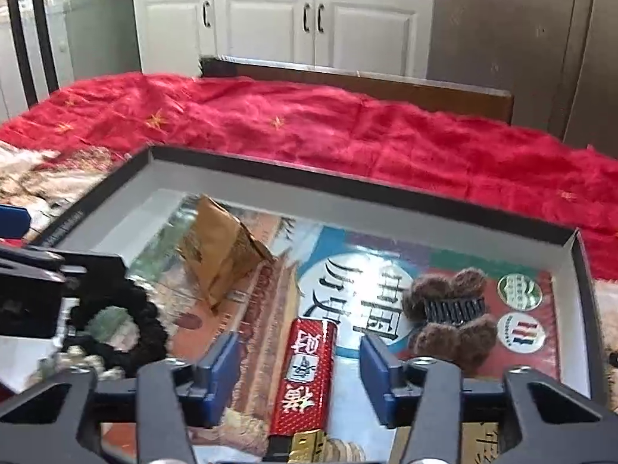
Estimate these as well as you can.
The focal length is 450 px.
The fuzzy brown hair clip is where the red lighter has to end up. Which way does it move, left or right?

right

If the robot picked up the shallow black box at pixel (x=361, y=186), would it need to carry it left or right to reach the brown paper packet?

left

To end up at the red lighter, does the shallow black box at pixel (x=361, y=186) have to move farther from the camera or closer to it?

closer

